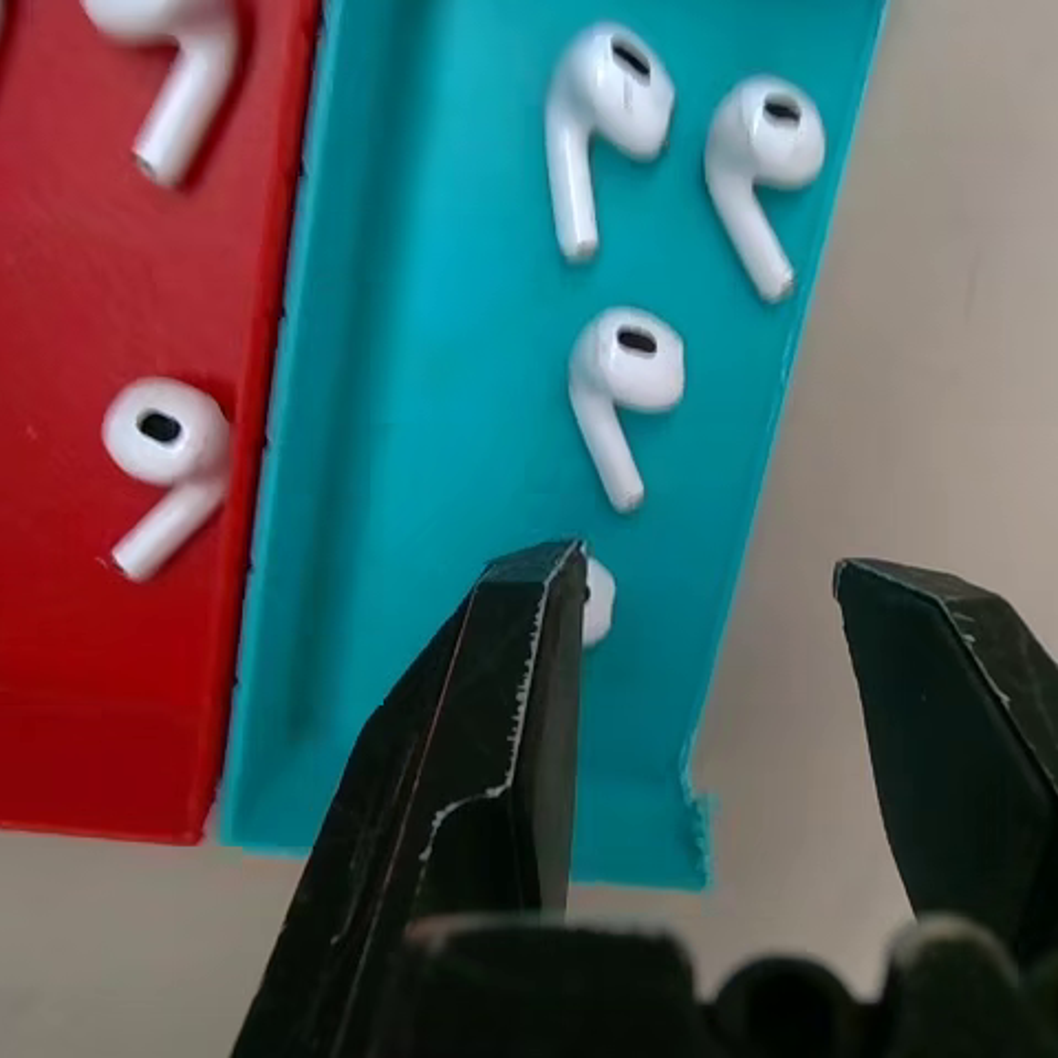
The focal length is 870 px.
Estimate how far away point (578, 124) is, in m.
0.121
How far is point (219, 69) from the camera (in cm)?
11.3
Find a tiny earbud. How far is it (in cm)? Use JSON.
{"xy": [164, 430], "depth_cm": 11.9}
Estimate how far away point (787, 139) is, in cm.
12.3
